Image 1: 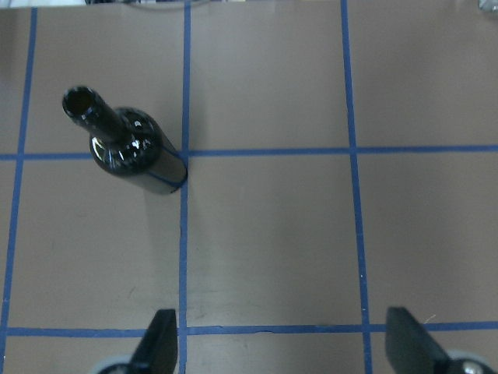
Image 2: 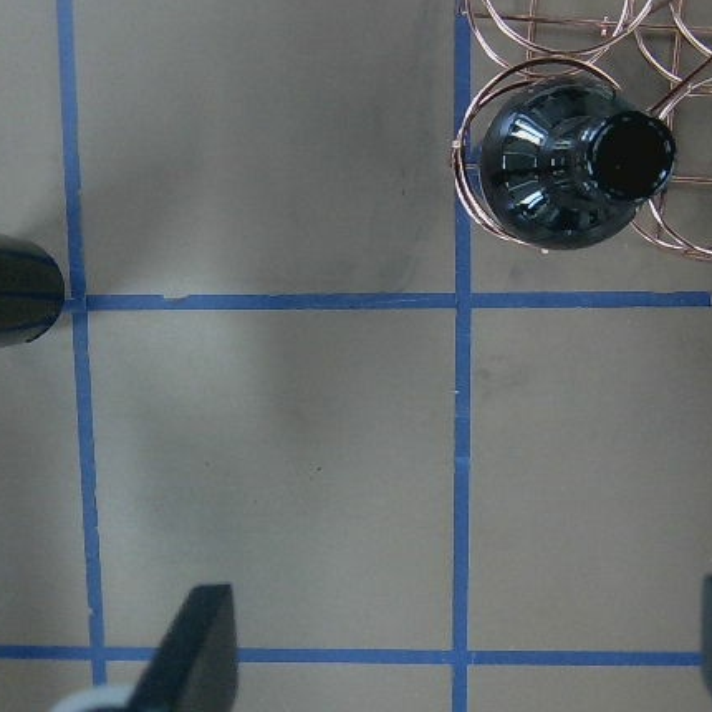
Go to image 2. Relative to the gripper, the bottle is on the right.
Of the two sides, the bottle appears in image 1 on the left.
